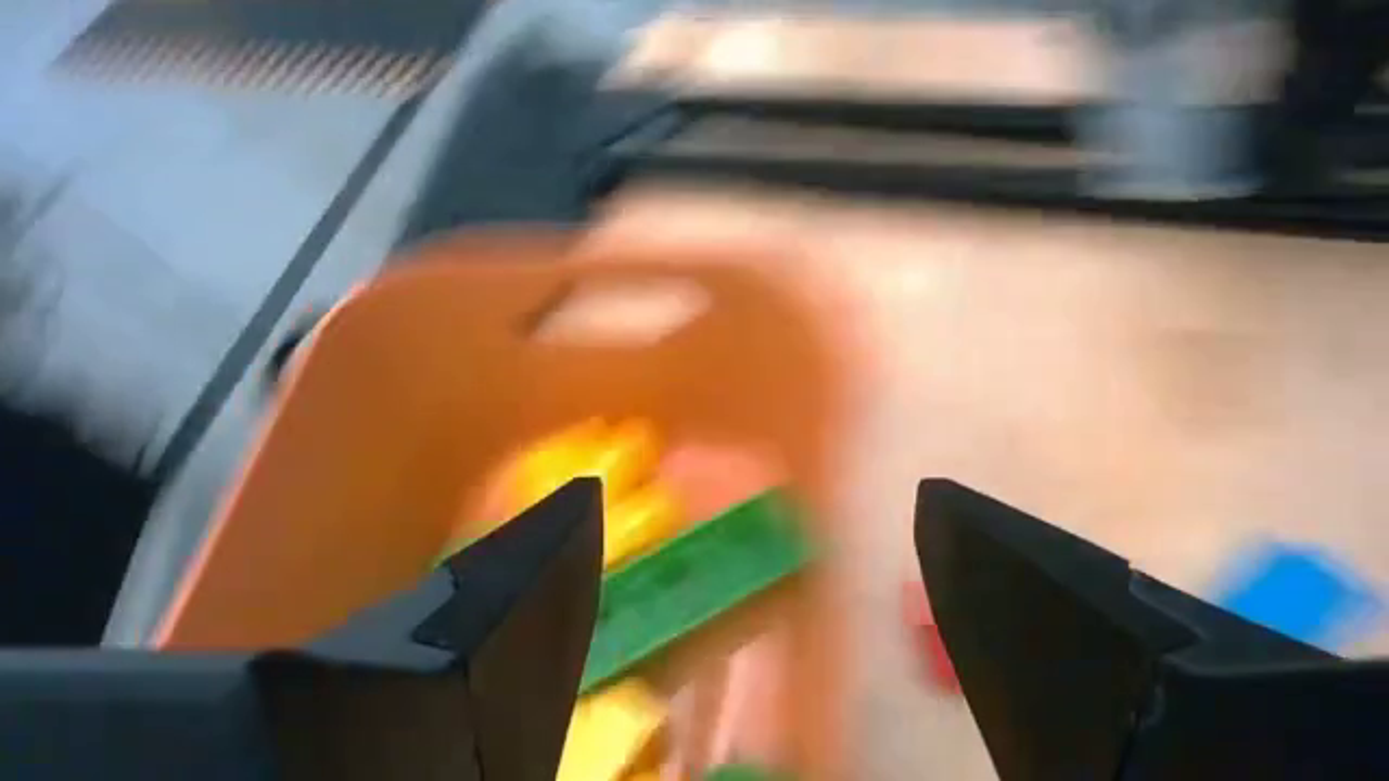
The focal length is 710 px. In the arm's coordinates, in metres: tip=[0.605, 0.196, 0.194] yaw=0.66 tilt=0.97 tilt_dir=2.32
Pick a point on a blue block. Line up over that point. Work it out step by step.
Blue block: at (1294, 593)
Where the gripper would land: (791, 724)
Error right in the image ~ 0.178 m
Error up in the image ~ 0.037 m
Image right, in the arm's axes = (cos(yaw), sin(yaw)) = (cos(0.66), sin(0.66)) = (0.790, 0.613)
Image up, in the arm's axes = (-sin(yaw), cos(yaw)) = (-0.613, 0.790)
Move = error right * image right + error up * image up = 0.178 * (0.790, 0.613) + 0.037 * (-0.613, 0.790) = (0.118, 0.138) m
New position = tip + move = (0.605, 0.196) + (0.118, 0.138) = (0.723, 0.334) m
Distance to move = sqrt(0.118**2 + 0.138**2) = 0.182 m
Lined up already (within 0.02 m)? 0.182 >= 0.02, so no
